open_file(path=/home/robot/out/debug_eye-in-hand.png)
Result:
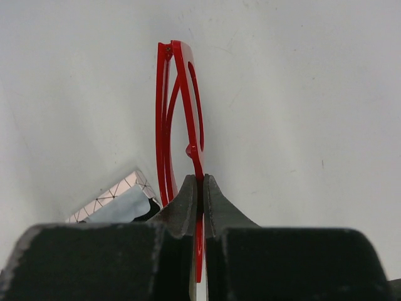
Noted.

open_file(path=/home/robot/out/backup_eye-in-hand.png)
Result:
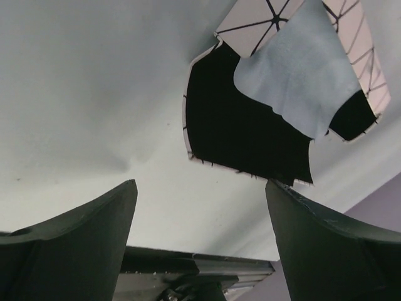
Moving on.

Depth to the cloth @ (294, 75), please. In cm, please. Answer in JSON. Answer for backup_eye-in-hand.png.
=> {"value_cm": 16.9}
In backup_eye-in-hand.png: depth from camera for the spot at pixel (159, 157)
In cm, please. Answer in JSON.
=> {"value_cm": 16.5}
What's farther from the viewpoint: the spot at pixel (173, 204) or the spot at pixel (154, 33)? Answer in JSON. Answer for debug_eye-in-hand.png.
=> {"value": "spot at pixel (154, 33)"}
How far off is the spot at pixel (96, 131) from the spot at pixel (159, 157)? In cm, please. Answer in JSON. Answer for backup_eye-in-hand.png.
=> {"value_cm": 4.7}
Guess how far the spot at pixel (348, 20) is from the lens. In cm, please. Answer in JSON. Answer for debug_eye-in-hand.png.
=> {"value_cm": 33.3}
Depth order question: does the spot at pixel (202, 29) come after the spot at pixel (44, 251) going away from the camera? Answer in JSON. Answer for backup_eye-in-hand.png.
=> {"value": true}
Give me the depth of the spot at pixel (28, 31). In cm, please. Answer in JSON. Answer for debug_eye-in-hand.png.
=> {"value_cm": 47.8}
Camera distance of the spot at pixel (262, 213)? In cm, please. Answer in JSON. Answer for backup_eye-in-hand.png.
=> {"value_cm": 31.8}
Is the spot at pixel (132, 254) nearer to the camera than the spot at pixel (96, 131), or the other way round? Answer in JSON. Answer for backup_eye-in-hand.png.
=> {"value": "spot at pixel (96, 131)"}
